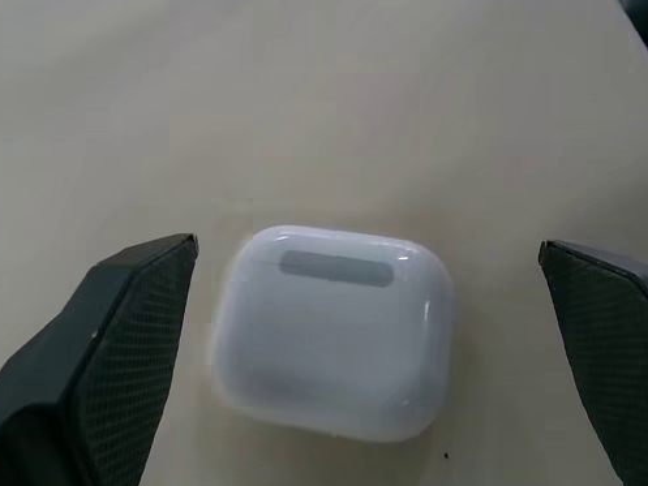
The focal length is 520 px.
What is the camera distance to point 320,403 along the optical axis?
110 mm

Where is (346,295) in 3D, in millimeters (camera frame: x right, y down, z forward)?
(5, 12, 122)

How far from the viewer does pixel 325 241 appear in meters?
0.132

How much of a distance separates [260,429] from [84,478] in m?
0.053

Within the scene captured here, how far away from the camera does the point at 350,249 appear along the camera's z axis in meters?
0.129

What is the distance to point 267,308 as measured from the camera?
12.2 centimetres

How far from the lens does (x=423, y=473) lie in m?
0.103

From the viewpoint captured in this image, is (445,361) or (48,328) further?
(445,361)

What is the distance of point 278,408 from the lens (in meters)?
0.111

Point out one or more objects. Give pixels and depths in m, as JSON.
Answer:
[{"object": "case", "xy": [335, 328], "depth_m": 0.117}]

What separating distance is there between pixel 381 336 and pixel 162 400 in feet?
0.167

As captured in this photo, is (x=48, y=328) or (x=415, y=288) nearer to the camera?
(x=48, y=328)

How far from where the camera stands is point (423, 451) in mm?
106

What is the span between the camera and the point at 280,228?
13.8 centimetres

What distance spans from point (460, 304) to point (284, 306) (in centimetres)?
4.2

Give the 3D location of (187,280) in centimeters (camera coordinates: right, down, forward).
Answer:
(-2.5, 0.7, 9.6)
